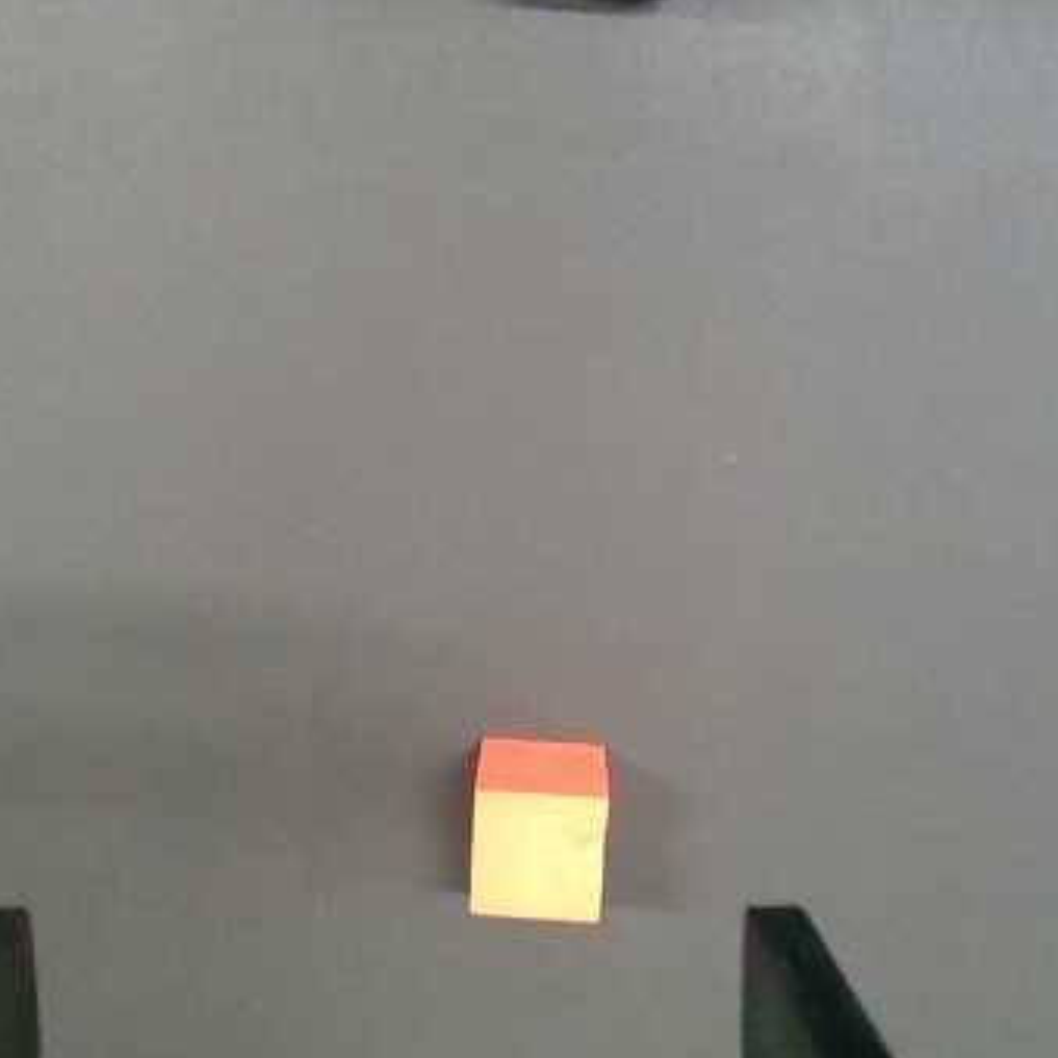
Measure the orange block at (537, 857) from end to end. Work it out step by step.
Physical size ≈ 8.2 cm
Endpoints: (534, 919), (545, 745)
Size in pixels = sqrt((545 - 534)^2 + (919 - 745)^2) = 174 px
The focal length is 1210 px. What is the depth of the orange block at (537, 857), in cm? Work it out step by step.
Distance from the camera = focal length * physical size / size in pixels = 1210 * 8.2 / 174 = 57.0 cm
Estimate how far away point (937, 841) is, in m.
0.599
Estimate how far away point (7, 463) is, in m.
0.596
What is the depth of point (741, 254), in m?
0.546
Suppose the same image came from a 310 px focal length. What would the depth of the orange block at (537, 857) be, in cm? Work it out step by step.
Distance from the camera = focal length * physical size / size in pixels = 310 * 8.2 / 174 = 14.6 cm
